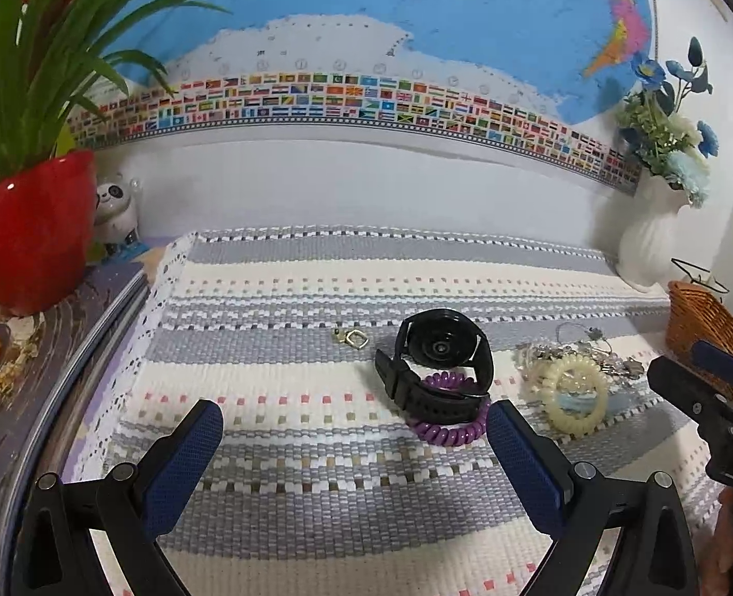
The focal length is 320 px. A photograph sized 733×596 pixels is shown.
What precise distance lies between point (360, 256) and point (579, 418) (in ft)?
0.789

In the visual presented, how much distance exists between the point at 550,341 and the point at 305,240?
0.255m

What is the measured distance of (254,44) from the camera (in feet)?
0.796

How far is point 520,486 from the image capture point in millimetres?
74

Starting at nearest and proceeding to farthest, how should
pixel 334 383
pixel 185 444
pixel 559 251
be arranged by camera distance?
pixel 185 444 < pixel 334 383 < pixel 559 251

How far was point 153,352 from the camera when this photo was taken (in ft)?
0.621

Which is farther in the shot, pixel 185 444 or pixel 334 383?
pixel 334 383

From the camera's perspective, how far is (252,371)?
7.59 inches

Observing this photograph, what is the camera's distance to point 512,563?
102mm

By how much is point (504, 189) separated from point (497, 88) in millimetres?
132

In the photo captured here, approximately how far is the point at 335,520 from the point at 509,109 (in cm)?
42.3

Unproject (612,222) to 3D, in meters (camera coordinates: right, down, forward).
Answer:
(0.412, -0.129, 0.406)

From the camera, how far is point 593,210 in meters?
0.394

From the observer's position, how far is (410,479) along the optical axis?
0.471ft

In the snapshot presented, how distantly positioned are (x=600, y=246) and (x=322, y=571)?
22.53 inches

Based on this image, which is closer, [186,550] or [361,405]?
[186,550]

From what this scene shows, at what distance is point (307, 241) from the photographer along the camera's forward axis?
12.53 inches

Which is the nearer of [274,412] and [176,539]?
[176,539]

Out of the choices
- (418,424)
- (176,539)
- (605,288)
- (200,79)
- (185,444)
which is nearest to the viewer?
(185,444)

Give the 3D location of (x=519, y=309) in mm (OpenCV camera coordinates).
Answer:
(146, 10, 280)

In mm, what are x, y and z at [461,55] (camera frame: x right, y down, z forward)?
(108, -272, 269)

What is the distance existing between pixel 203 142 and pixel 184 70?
0.095 meters

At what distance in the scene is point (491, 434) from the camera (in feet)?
0.331
